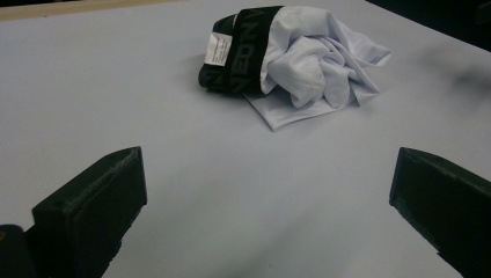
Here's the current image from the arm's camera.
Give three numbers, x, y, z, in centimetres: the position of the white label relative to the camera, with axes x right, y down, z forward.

(-2.3, -9.2, 23.4)

